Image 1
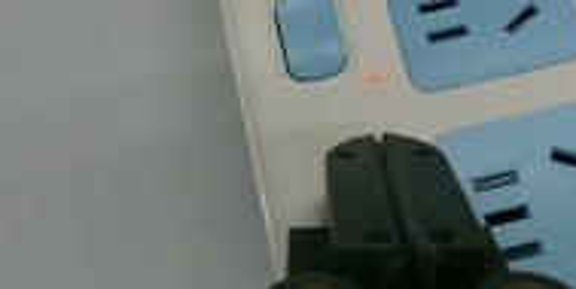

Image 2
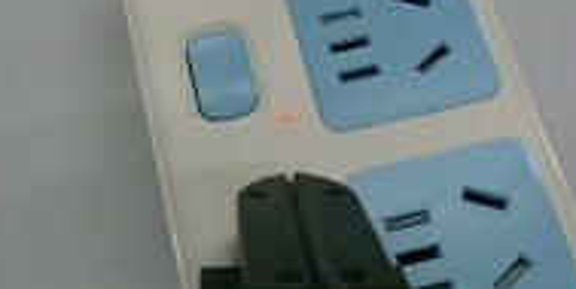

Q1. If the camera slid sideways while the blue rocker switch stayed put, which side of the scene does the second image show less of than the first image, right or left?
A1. Left.

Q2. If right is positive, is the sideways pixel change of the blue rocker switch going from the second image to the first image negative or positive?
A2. Positive.

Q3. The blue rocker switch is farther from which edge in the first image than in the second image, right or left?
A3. Left.

